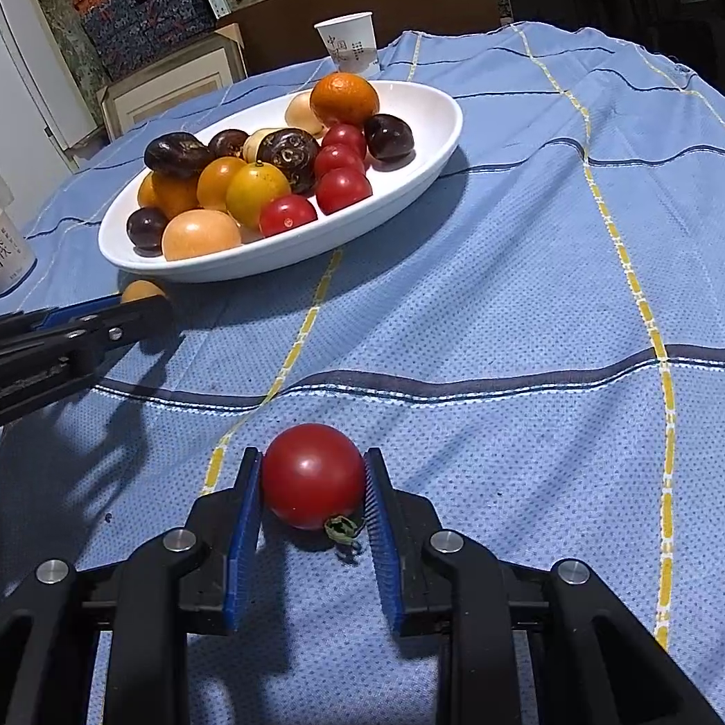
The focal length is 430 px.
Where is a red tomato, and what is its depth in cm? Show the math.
Pixel: (312, 470)
Edge pixels: (312, 423), (312, 529)
Span in pixels = 529 - 423 = 106 px
Physical span ≈ 2.9 cm
Depth = focal length × physical span / span in pixels = 430 × 2.9 / 106 = 11.8 cm
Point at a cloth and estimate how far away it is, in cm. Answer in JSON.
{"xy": [601, 345], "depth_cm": 13.2}
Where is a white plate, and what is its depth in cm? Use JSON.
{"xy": [432, 114], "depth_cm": 24.9}
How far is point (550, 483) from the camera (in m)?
0.109
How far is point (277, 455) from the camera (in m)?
0.114
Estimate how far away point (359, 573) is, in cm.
11.2
